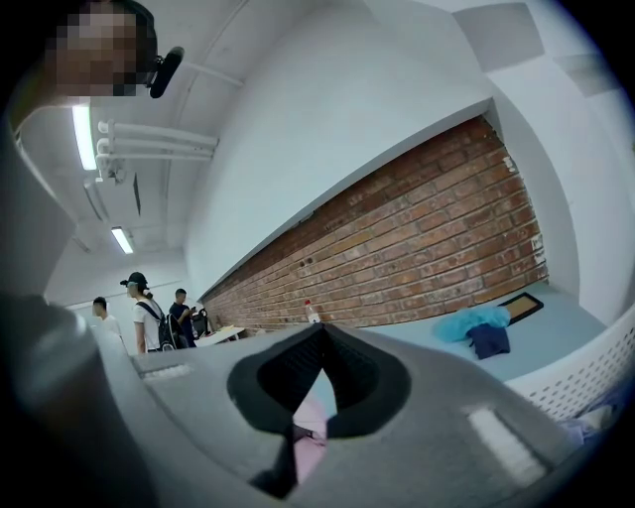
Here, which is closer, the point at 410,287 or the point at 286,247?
the point at 410,287

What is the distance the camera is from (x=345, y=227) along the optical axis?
723 mm

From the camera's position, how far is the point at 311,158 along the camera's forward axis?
24.46 inches

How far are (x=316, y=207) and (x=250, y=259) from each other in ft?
2.911

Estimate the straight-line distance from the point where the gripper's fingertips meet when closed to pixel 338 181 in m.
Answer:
0.567

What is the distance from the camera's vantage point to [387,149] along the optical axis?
0.435 metres

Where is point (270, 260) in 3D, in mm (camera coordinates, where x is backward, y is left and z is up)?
(-1119, 381, -74)

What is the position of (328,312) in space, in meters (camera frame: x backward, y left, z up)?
(-0.854, -0.052, -0.364)

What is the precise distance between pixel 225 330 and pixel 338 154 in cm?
237.3

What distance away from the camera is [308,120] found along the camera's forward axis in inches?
23.65

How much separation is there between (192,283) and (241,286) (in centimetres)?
261.7

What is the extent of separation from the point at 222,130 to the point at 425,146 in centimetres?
186.7

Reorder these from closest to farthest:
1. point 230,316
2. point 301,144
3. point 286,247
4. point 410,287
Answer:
point 410,287 < point 301,144 < point 286,247 < point 230,316

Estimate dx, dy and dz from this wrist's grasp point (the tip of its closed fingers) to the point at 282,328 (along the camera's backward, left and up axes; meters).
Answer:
(-1.067, 0.314, -0.612)

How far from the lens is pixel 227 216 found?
119.5 centimetres

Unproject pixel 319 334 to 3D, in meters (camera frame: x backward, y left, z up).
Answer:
(-0.096, 0.000, -0.058)

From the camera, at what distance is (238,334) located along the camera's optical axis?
161.5cm

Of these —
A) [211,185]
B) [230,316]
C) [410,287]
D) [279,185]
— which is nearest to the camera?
[410,287]

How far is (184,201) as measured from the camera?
86.09 inches

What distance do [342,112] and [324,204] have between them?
0.442m

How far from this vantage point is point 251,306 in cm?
144.1

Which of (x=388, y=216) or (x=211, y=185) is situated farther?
(x=211, y=185)

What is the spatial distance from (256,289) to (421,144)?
5.021ft

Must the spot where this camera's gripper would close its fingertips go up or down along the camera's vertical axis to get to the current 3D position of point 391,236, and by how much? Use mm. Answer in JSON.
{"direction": "up", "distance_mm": 113}

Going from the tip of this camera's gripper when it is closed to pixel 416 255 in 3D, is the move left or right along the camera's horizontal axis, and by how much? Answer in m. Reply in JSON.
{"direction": "right", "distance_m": 0.398}

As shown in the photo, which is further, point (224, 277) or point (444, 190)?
point (224, 277)

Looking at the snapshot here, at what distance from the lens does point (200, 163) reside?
168.0cm
